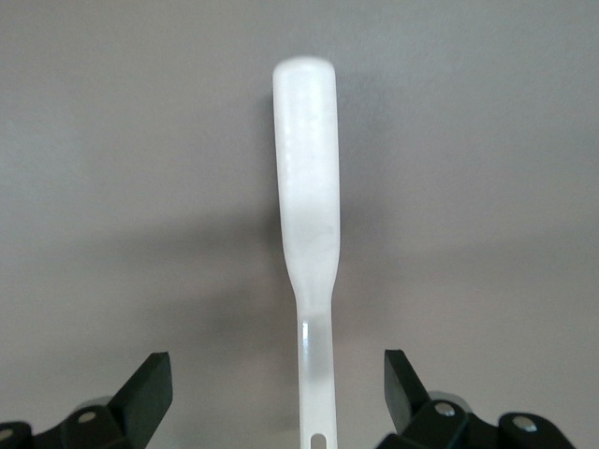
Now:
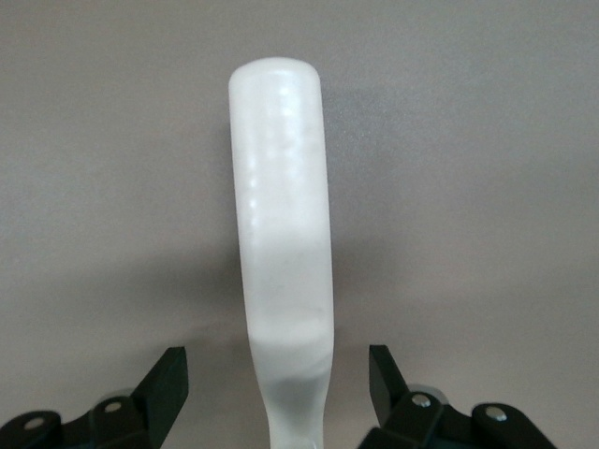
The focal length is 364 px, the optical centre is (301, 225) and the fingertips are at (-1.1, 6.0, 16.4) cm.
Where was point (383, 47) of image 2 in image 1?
[381, 39]
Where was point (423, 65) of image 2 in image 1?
[412, 52]
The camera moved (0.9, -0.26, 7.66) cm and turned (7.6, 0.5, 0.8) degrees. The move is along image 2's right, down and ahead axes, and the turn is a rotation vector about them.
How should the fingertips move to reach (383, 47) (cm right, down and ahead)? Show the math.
Same point in image 1: (381, 39)
Lens distortion: small
Corrected for the turn = (381, 39) rotated by (-7.6, -0.5, -0.8) degrees = (371, 96)
Disparity in y = 96 − 47 = 49 px
Pixels from centre = 96 − 225 = -129 px
Depth = (focal length × move down − pixels from centre × move ahead) ÷ disparity = (364 × (-0.26) − (-129) × 7.66) ÷ 49 = (-94.64 − (-988.14)) ÷ 49 = 893.5 ÷ 49 = 18.2 cm
Right of the camera = (x − centre x) × depth ÷ focal length = (383 − 301) × 18.2 ÷ 364 = 4.1 cm
Down from the camera = (y − centre y) × depth ÷ focal length = (47 − 225) × 18.2 ÷ 364 = -8.9 cm
Offset = (right, down, depth) − fingertips = (4.1, -8.9, 18.2) − (-1.1, 6.0, 16.4) = (5.2, -14.9, 1.8) cm
Between the fingers? no
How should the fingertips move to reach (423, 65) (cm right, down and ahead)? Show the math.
Same point in image 1: (412, 52)
Lens distortion: small
Corrected for the turn = (412, 52) rotated by (-7.6, -0.5, -0.8) degrees = (401, 107)
Disparity in y = 107 − 65 = 42 px
Pixels from centre = 107 − 225 = -118 px
Depth = (focal length × move down − pixels from centre × move ahead) ÷ disparity = (364 × (-0.26) − (-118) × 7.66) ÷ 42 = (-94.64 − (-903.88)) ÷ 42 = 809.24 ÷ 42 = 19.3 cm
Right of the camera = (x − centre x) × depth ÷ focal length = (423 − 301) × 19.3 ÷ 364 = 6.5 cm
Down from the camera = (y − centre y) × depth ÷ focal length = (65 − 225) × 19.3 ÷ 364 = -8.5 cm
Offset = (right, down, depth) − fingertips = (6.5, -8.5, 19.3) − (-1.1, 6.0, 16.4) = (7.6, -14.5, 2.9) cm
Between the fingers? no
